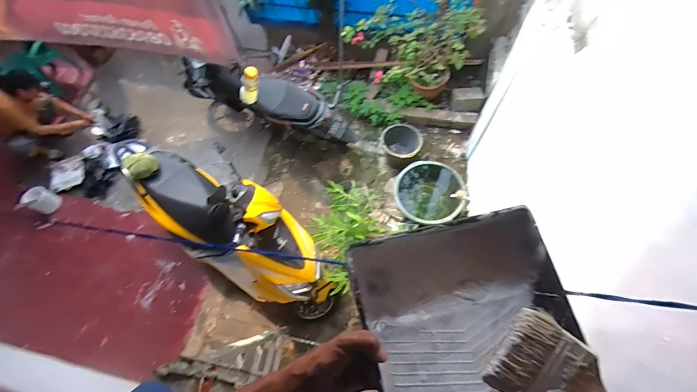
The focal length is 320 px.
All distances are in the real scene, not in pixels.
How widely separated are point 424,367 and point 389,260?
0.141 meters

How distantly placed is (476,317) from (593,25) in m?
1.772

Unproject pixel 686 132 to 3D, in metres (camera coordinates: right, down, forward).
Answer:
(1.462, -0.276, 1.401)

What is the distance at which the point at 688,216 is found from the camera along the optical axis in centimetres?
67.7

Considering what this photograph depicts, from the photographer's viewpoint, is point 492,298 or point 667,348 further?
point 667,348

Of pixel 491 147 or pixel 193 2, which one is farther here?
pixel 491 147

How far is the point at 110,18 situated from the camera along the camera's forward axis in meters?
1.175

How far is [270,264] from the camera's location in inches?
69.89

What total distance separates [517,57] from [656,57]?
0.830 m

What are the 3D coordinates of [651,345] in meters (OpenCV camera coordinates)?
(0.652, 0.322, 0.699)

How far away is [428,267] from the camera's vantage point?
0.473m

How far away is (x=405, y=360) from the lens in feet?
1.360

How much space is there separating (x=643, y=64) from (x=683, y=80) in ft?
0.563

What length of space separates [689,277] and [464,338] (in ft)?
1.861

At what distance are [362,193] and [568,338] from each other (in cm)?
259.3

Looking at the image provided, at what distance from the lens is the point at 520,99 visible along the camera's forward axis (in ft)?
7.325

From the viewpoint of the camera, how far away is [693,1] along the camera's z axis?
1224mm

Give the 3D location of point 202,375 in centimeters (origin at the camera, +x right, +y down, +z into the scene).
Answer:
(-33.6, 41.5, 74.7)

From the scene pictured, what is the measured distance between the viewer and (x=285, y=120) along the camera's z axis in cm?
271.7

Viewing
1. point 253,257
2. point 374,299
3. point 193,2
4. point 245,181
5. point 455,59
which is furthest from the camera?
point 455,59

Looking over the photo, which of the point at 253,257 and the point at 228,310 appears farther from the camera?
the point at 228,310

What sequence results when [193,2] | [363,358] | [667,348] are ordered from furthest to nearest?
[193,2] → [667,348] → [363,358]

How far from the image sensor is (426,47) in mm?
2535
